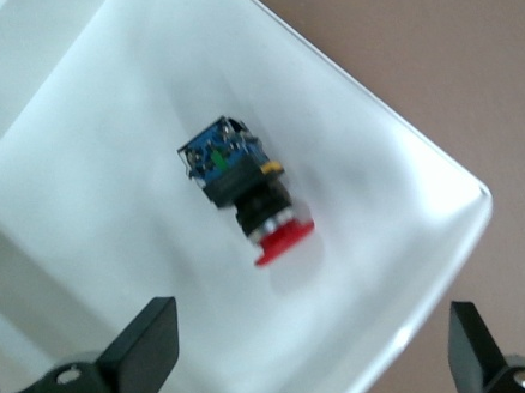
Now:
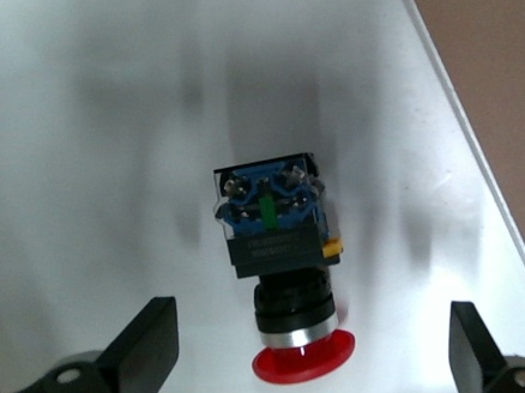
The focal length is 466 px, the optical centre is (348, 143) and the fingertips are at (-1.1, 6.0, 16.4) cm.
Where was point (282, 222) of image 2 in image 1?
[229, 163]
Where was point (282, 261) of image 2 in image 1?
[239, 186]
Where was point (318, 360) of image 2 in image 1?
[291, 234]
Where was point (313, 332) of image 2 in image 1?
[276, 217]
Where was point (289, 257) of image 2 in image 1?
[242, 181]
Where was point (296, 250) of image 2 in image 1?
[244, 175]
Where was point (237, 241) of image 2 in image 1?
[208, 186]
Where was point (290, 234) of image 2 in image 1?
[236, 168]
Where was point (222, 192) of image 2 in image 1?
[187, 162]
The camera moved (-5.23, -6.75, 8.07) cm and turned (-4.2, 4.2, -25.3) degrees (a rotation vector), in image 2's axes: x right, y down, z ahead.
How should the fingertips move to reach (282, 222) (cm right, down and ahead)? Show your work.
Match in image 1: (229, 163)
Lens distortion: small
Without the rotation = (229, 163) rotated by (4.2, -4.2, 25.3) degrees = (203, 68)
Shift in y = 68 − 222 = -154 px
Pixels from centre = 68 − 143 = -75 px
Depth = (focal length × move down − pixels from centre × move ahead) ÷ shift = (466 × (-6.75) − (-75) × 8.07) ÷ (-154) = (-3145.5 − (-605.25)) ÷ (-154) = -2540.25 ÷ (-154) = 16.5 cm
Right of the camera = (x − centre x) × depth ÷ focal length = (282 − 348) × 16.5 ÷ 466 = -2.3 cm
Down from the camera = (y − centre y) × depth ÷ focal length = (222 − 143) × 16.5 ÷ 466 = 2.8 cm
Offset = (right, down, depth) − fingertips = (-2.3, 2.8, 16.5) − (-1.1, 6.0, 16.4) = (-1.2, -3.2, 0.1) cm
Would the fingertips close on that exact spot? no
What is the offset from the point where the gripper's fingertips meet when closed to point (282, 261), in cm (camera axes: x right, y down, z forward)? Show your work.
Match in image 1: (239, 186)
Lens distortion: small
Without the rotation = (239, 186) rotated by (4.2, -4.2, 25.3) degrees = (203, 94)
Shift in y = 94 − 261 = -167 px
Pixels from centre = 94 − 143 = -49 px
Depth = (focal length × move down − pixels from centre × move ahead) ÷ shift = (466 × (-6.75) − (-49) × 8.07) ÷ (-167) = (-3145.5 − (-395.43)) ÷ (-167) = -2750.07 ÷ (-167) = 16.5 cm
Right of the camera = (x − centre x) × depth ÷ focal length = (282 − 348) × 16.5 ÷ 466 = -2.3 cm
Down from the camera = (y − centre y) × depth ÷ focal length = (261 − 143) × 16.5 ÷ 466 = 4.2 cm
Offset = (right, down, depth) − fingertips = (-2.3, 4.2, 16.5) − (-1.1, 6.0, 16.4) = (-1.2, -1.8, 0.1) cm
Would the fingertips close on that exact spot? maybe
